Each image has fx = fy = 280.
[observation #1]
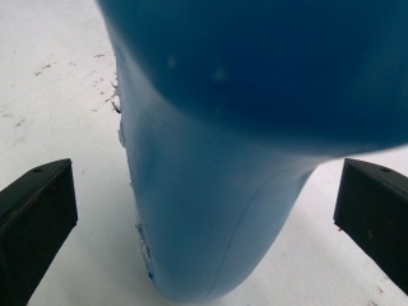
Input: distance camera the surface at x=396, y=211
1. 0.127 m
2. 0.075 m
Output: 2. 0.075 m
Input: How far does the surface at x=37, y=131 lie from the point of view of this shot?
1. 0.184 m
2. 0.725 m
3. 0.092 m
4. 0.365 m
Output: 1. 0.184 m
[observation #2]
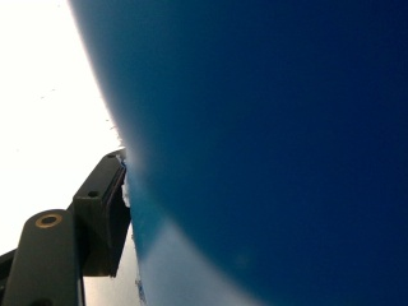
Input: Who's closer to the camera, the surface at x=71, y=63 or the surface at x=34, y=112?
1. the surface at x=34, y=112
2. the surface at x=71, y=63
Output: 1. the surface at x=34, y=112
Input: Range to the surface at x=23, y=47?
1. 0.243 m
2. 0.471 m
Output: 1. 0.243 m
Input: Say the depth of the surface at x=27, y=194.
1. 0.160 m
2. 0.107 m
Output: 1. 0.160 m
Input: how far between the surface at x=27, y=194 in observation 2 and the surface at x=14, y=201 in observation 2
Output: 0.008 m
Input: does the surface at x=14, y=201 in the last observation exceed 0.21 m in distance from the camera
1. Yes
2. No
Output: 2. No
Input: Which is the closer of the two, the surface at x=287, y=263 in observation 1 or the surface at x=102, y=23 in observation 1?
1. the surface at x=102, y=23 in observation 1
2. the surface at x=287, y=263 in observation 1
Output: 2. the surface at x=287, y=263 in observation 1
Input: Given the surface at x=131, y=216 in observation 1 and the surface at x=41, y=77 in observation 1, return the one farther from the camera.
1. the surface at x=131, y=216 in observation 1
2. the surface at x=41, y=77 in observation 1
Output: 2. the surface at x=41, y=77 in observation 1
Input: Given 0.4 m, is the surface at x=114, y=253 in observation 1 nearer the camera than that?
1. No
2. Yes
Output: 2. Yes
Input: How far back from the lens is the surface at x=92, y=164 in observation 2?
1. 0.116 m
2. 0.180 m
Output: 2. 0.180 m
